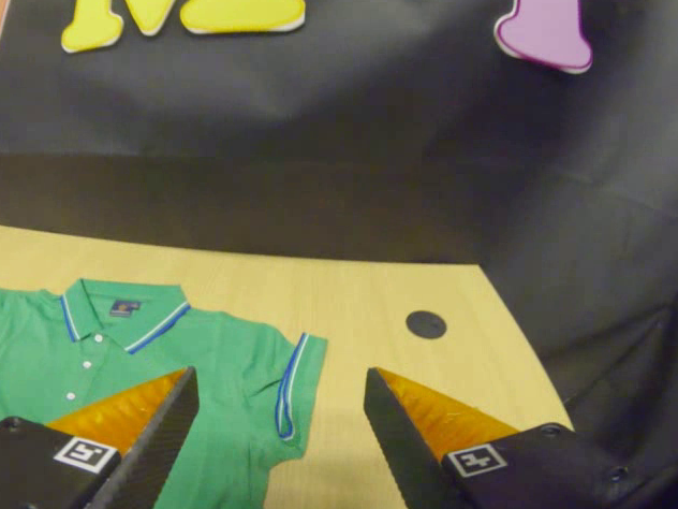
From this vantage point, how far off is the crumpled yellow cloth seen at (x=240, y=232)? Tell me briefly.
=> There isn't a crumpled yellow cloth in this view.
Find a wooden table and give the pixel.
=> (x=370, y=303)
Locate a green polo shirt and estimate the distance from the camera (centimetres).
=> (x=102, y=367), 27.1 cm
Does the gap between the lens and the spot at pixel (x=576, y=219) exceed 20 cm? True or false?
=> True.
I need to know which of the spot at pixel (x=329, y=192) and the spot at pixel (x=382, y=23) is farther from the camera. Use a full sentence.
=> Seen from the camera, of the spot at pixel (x=329, y=192) and the spot at pixel (x=382, y=23) the further one is the spot at pixel (x=329, y=192).
